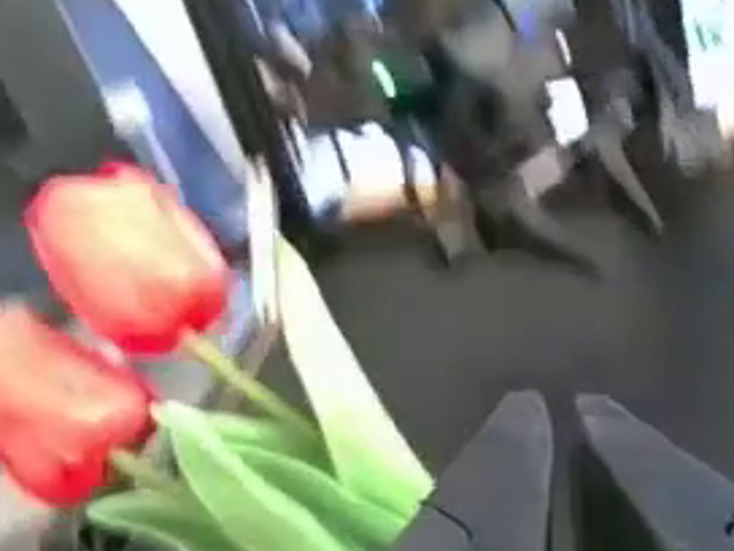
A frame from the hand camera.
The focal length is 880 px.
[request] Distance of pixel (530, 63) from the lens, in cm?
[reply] About 52.9 centimeters.
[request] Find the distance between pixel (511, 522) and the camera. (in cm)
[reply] I'd say 7.1 centimeters.
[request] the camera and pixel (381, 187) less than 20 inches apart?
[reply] No.
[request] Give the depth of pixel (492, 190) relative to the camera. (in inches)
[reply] Its depth is about 20.7 inches.
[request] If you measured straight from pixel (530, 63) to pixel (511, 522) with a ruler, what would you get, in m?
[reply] 0.490 meters
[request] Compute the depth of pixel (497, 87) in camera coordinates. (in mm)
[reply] Approximately 523 millimeters.
